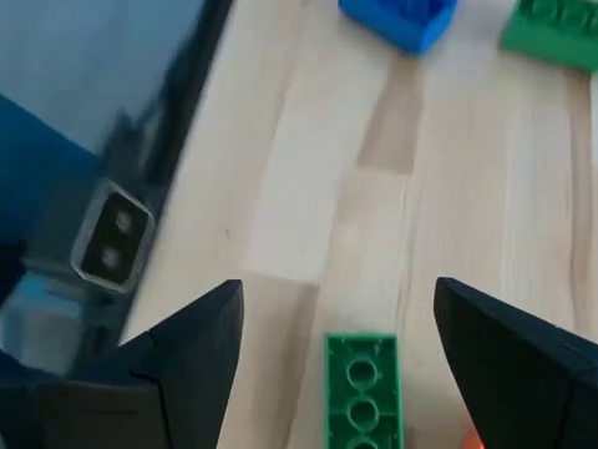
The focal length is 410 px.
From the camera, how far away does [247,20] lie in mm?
267

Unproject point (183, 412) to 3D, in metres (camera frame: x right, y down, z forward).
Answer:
(-0.020, 0.032, 0.069)

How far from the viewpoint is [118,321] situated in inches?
8.14

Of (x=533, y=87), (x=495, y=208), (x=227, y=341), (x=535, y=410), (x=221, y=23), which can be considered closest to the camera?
(x=535, y=410)

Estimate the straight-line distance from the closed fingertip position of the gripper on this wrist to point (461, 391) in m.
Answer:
0.036

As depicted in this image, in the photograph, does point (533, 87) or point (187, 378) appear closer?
point (187, 378)

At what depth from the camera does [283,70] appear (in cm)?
25.1

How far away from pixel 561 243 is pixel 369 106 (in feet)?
0.413

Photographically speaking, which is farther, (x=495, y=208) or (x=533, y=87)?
(x=533, y=87)

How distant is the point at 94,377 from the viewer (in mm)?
59

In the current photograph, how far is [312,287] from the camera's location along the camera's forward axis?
0.205 meters

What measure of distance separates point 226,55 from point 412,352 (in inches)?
8.19

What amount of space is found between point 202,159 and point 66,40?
0.508 feet

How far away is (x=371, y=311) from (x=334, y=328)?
20 millimetres

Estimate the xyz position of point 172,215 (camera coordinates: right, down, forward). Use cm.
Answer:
(-7.0, -0.5, 22.4)

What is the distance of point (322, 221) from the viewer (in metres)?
0.216

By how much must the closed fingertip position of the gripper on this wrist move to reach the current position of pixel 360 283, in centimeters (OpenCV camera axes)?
(1.9, 1.1, 9.5)

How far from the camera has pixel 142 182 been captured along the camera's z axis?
23.2cm

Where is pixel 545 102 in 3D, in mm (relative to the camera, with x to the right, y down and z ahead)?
(141, -70, 227)

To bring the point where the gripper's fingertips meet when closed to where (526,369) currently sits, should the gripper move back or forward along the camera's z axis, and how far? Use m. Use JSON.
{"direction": "back", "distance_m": 0.041}

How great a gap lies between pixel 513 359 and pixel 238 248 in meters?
0.161

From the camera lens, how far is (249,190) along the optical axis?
226 millimetres

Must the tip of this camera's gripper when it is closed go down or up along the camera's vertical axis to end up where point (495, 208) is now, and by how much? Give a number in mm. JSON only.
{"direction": "up", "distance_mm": 27}

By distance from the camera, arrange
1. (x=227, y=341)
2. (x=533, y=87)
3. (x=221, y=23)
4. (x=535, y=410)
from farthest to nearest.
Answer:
(x=221, y=23) → (x=533, y=87) → (x=227, y=341) → (x=535, y=410)

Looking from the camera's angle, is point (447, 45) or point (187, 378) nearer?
point (187, 378)

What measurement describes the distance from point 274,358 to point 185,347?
13.4cm

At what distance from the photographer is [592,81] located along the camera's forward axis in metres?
0.229
